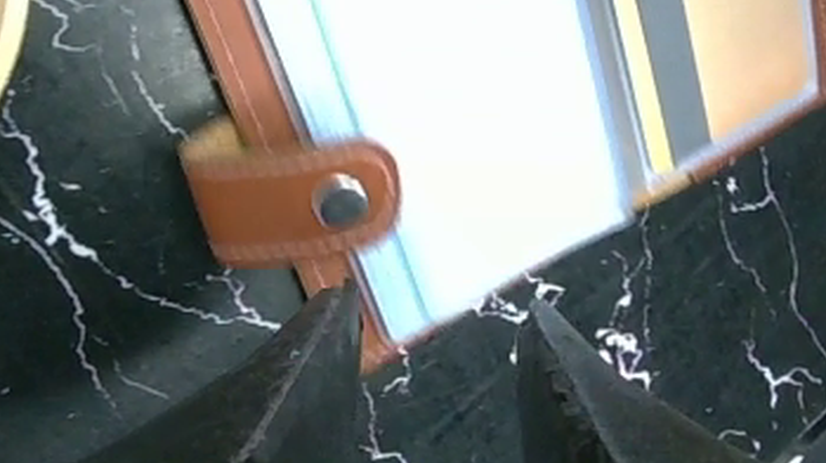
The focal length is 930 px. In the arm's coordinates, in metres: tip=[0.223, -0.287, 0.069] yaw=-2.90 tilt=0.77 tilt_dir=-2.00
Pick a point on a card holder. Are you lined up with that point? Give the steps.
Card holder: at (286, 194)
Going straight down, the gripper lands at: (304, 227)
Gap right in the picture ≈ -0.014 m
Gap up in the picture ≈ 0.016 m
Picture right, in the arm's axes = (cos(yaw), sin(yaw)) = (cos(-2.90), sin(-2.90)) = (-0.971, -0.239)
Picture up, in the arm's axes = (-sin(yaw), cos(yaw)) = (0.239, -0.971)
Move = gap right × picture right + gap up × picture up = -0.014 × (-0.971, -0.239) + 0.016 × (0.239, -0.971) = (0.017, -0.012) m
Goal = tip + move = (0.223, -0.287) + (0.017, -0.012) = (0.240, -0.299) m
Distance to move = √(0.017² + (-0.012)²) = 0.021 m
Lined up (within 0.02 m)? 0.021 ≥ 0.02, so no
